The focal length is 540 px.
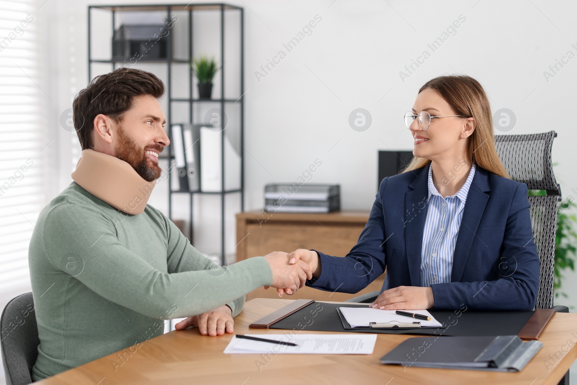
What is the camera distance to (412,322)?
1.31 meters

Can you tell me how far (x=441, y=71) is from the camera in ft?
10.6

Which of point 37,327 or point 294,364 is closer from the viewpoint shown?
point 294,364

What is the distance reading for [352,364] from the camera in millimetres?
1080

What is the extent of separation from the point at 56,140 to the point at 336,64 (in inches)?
80.2

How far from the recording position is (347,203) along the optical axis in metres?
3.50

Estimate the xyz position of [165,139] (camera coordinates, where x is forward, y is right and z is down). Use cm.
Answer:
(162, -36, -16)

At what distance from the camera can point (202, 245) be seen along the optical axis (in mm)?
3797

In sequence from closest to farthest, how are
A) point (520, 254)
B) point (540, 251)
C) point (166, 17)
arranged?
point (520, 254), point (540, 251), point (166, 17)

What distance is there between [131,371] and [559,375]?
0.83 metres

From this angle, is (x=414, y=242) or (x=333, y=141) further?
(x=333, y=141)

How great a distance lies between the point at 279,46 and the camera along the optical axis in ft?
11.6

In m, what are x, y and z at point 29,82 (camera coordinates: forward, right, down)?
(3.62, -1.72, -0.73)

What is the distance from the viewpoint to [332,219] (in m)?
3.07

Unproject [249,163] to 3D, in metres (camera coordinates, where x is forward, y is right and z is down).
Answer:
(3.68, -0.26, -0.20)

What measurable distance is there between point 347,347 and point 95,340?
0.61 m

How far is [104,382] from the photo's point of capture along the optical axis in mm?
1003

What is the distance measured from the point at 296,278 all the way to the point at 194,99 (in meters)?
2.23

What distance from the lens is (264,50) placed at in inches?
140

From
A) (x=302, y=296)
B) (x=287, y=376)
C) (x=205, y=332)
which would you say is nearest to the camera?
(x=287, y=376)

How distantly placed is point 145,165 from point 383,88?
2140 mm

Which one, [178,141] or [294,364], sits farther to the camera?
[178,141]

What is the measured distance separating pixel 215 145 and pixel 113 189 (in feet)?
6.65
